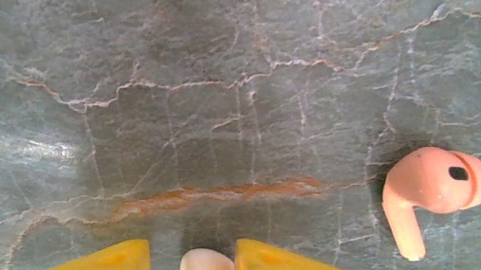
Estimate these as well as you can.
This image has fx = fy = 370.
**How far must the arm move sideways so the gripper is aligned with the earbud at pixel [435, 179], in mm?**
right by 53 millimetres

